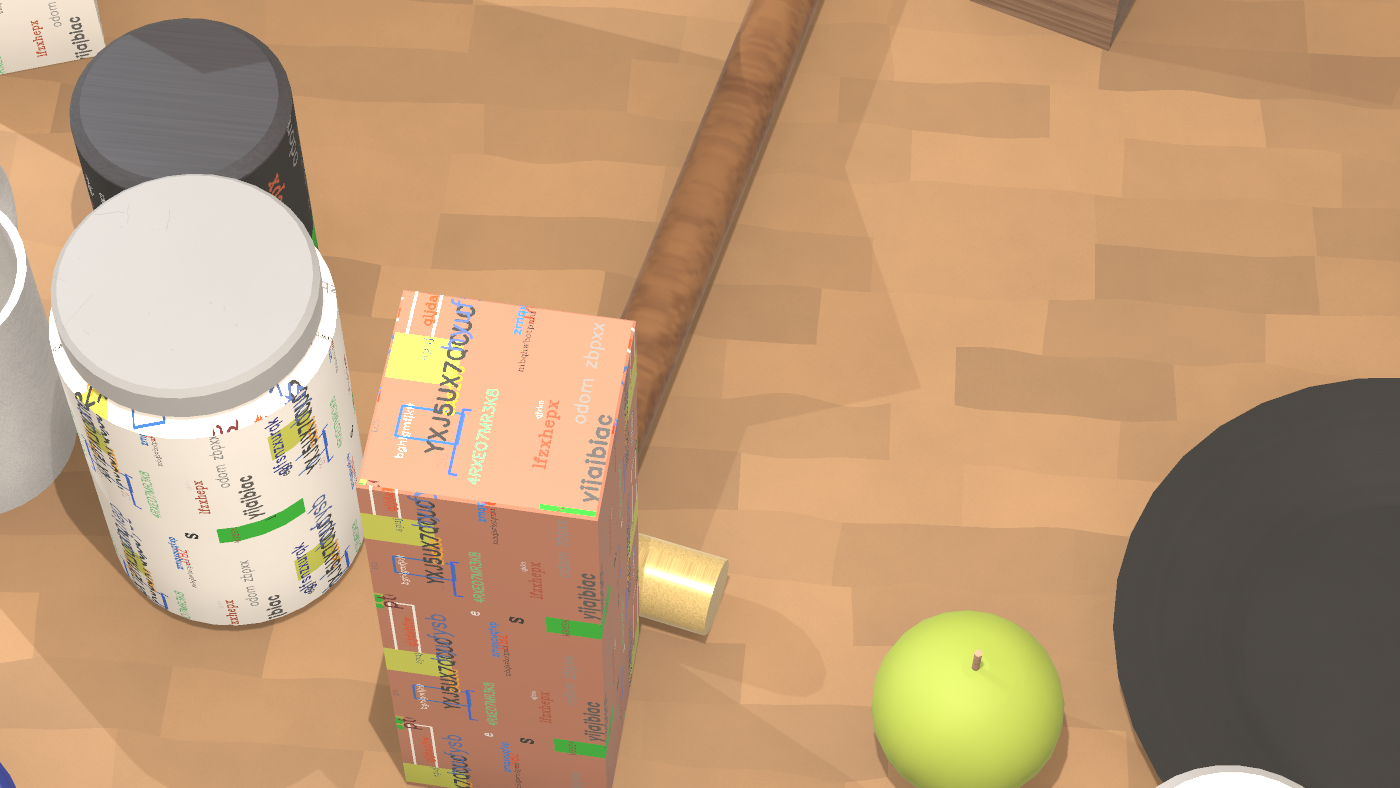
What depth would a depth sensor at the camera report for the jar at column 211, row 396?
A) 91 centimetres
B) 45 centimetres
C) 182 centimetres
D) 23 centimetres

A)

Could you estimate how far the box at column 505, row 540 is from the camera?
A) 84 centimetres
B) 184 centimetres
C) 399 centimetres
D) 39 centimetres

A)

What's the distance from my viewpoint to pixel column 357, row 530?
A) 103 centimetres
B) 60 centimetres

A)

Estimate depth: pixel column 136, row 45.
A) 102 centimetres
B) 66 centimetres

A)

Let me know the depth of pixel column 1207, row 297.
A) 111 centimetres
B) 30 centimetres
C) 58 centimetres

A)

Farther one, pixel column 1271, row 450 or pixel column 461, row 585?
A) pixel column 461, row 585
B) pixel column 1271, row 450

B)

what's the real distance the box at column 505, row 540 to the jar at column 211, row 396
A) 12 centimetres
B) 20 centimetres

A)

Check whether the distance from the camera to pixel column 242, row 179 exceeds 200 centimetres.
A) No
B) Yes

A)

